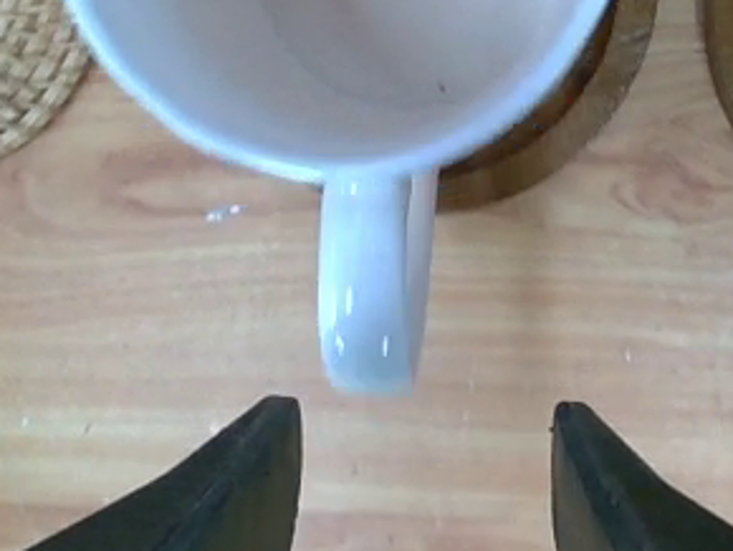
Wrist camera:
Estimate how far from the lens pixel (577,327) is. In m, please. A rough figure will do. 0.24
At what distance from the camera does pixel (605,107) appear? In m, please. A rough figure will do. 0.22
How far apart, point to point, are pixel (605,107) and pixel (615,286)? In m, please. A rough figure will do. 0.04
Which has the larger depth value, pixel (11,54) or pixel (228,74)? pixel (11,54)
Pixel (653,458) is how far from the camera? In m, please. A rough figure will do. 0.24
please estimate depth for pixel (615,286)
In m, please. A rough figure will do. 0.24
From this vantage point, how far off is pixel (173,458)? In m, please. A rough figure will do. 0.27
